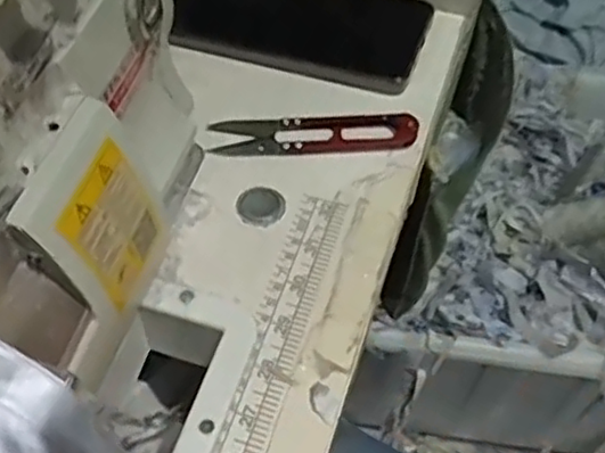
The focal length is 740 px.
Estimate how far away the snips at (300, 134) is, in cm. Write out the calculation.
Endpoints: (206, 132), (418, 123)
Actual span ~ 12.2 cm
Span in pixels = sqrt((418 - 206)**2 + (132 - 123)**2) = 212 px
Depth = focal length * actual span / span in pixels = 740 * 12.2 / 212 = 42.6 cm
